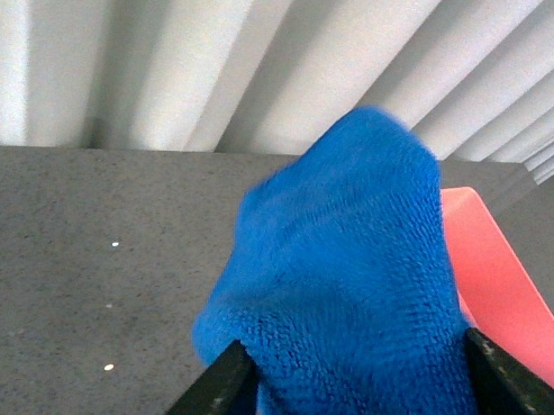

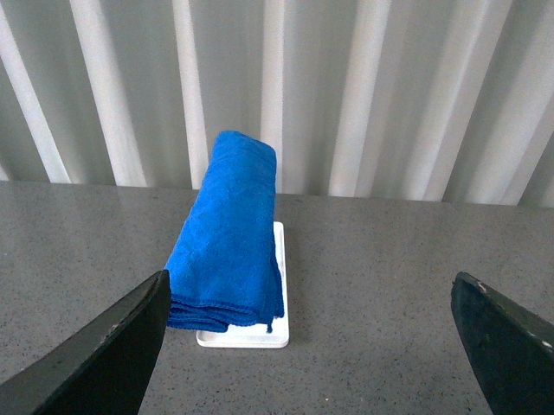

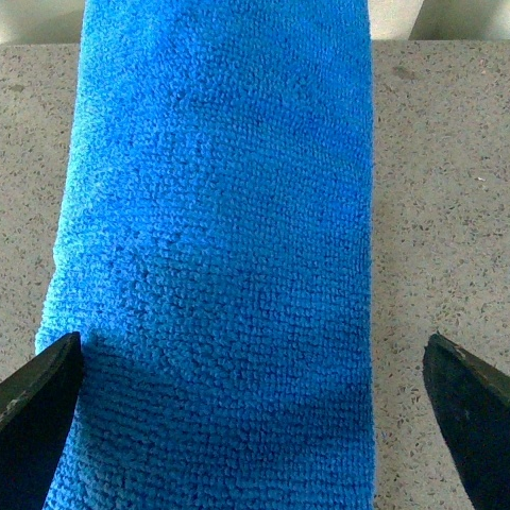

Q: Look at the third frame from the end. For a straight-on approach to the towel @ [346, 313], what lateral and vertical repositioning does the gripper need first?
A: Move the gripper 0.001 m left and 0.007 m up.
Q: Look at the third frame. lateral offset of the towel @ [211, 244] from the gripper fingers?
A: Looks like 0.008 m left.
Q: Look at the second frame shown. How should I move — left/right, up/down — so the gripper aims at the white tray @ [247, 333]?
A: 0.044 m left and 0.260 m down should do it.
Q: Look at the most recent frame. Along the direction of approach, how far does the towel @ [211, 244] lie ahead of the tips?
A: I'd say 0.009 m.
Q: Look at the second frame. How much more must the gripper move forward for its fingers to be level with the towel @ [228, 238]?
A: Something like 0.203 m.
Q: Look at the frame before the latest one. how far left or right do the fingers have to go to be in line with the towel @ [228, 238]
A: Just about 0.055 m left.
